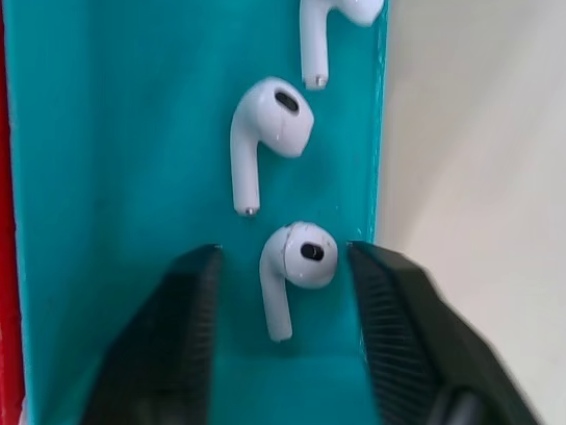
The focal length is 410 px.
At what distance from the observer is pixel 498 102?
0.387 feet

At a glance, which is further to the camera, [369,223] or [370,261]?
[369,223]

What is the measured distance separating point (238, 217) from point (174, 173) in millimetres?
20

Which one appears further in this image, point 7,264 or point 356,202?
point 356,202

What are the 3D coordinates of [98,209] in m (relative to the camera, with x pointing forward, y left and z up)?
(0.098, 0.045, 0.001)

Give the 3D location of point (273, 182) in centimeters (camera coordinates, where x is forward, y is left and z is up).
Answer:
(10.8, 0.3, 0.8)

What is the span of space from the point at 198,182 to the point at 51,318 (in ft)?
0.147

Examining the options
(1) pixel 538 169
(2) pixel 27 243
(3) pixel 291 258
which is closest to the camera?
(2) pixel 27 243

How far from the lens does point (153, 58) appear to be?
3.91 inches

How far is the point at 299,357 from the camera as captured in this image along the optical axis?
0.106 metres

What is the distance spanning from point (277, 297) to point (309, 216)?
0.023 meters

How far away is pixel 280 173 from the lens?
0.108 metres

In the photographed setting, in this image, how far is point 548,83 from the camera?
0.391 ft

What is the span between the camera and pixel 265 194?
0.109 metres

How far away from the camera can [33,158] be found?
0.073 m

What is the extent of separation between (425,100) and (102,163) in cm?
8.6

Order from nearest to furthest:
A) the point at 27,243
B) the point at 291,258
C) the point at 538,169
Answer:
the point at 27,243
the point at 291,258
the point at 538,169

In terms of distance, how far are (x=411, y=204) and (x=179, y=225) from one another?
0.212 feet

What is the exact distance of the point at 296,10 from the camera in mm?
101

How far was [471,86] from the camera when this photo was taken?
0.116 m

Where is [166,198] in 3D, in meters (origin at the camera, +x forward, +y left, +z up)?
(0.101, 0.029, 0.003)
